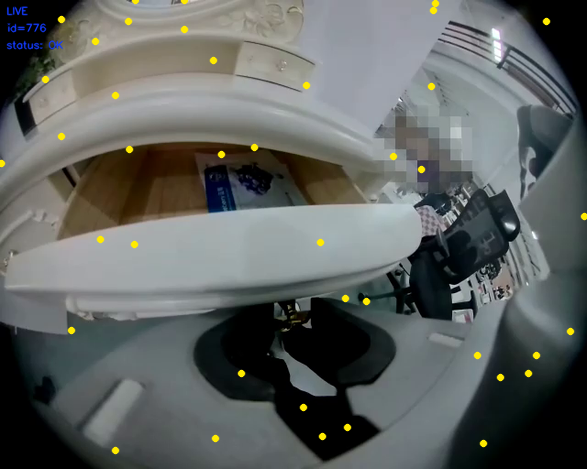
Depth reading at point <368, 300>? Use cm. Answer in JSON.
{"value_cm": 99}
